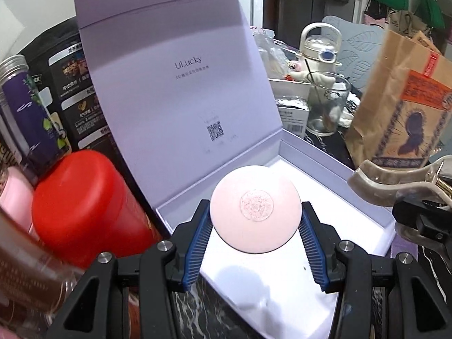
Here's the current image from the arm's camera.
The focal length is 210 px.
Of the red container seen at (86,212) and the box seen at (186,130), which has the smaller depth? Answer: the red container
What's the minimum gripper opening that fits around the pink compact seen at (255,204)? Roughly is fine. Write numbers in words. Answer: two inches
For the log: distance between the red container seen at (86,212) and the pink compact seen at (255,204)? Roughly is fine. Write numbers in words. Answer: five inches
